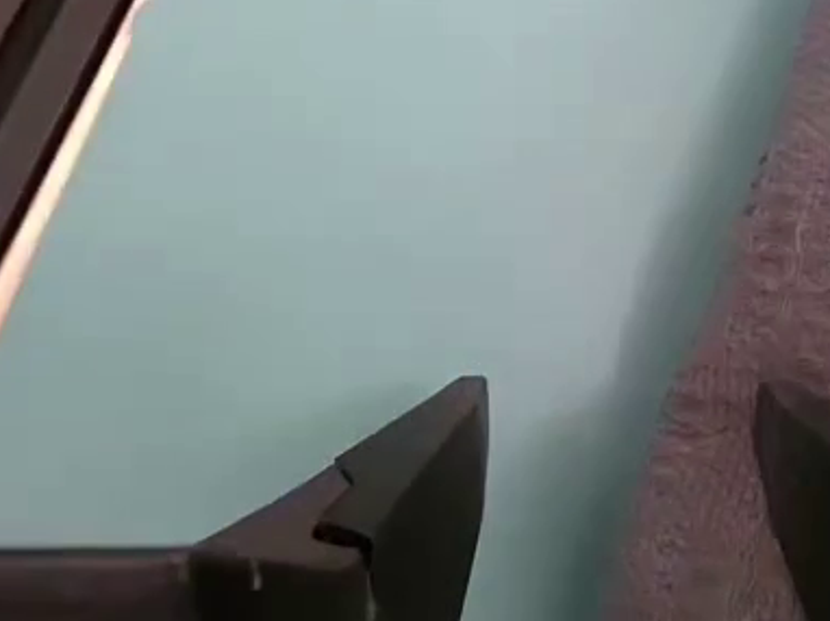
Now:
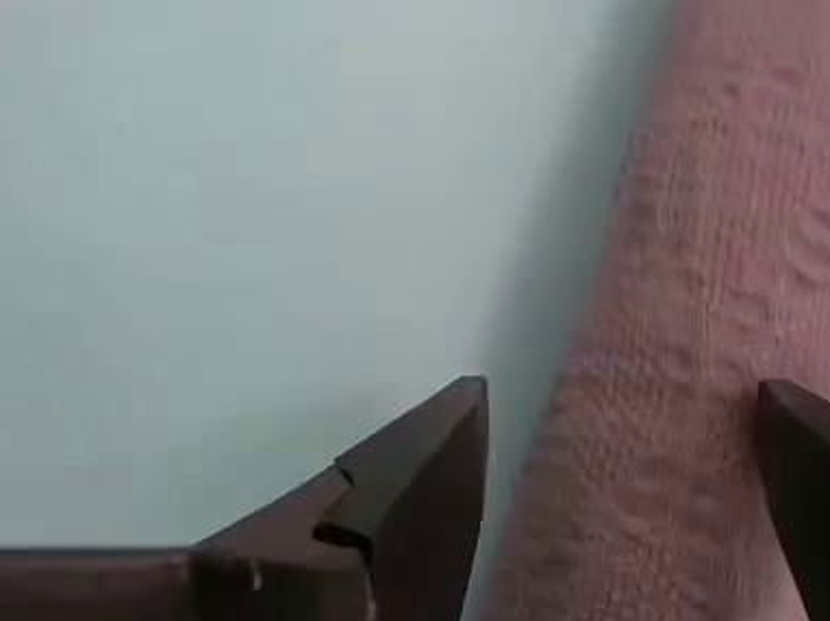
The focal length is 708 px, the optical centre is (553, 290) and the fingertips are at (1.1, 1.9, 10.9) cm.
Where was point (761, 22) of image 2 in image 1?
out of view
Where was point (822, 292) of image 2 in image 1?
out of view
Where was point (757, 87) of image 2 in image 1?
out of view
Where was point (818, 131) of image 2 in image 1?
out of view
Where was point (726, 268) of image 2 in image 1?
out of view
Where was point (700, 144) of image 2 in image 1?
out of view
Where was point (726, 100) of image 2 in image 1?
out of view
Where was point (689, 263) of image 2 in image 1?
out of view
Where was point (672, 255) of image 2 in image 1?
[812, 277]
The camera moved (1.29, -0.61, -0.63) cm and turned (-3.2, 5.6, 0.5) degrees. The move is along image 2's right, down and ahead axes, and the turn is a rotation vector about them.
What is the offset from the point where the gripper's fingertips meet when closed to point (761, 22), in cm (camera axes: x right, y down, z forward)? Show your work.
Match in image 1: out of view, so can't triangulate
Estimated depth ≈ 12.2 cm
Right of the camera = (x − centre x) × depth ÷ focal length = (761 − 553) × 12.2 ÷ 708 = 3.6 cm
Down from the camera = (y − centre y) × depth ÷ focal length = (22 − 290) × 12.2 ÷ 708 = -4.6 cm
Offset = (right, down, depth) − fingertips = (3.6, -4.6, 12.2) − (1.1, 1.9, 10.9) = (2.5, -6.5, 1.3) cm
Would closing now pinch that exact spot? no
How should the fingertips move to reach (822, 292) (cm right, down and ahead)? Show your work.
Match in image 1: out of view, so can't triangulate
Estimated depth ≈ 11.6 cm
Right of the camera = (x − centre x) × depth ÷ focal length = (822 − 553) × 11.6 ÷ 708 = 4.4 cm
Down from the camera = (y − centre y) × depth ÷ focal length = (292 − 290) × 11.6 ÷ 708 = 0.0 cm
Offset = (right, down, depth) − fingertips = (4.4, 0.0, 11.6) − (1.1, 1.9, 10.9) = (3.3, -1.9, 0.7) cm
Would closing now pinch that exact spot? maybe
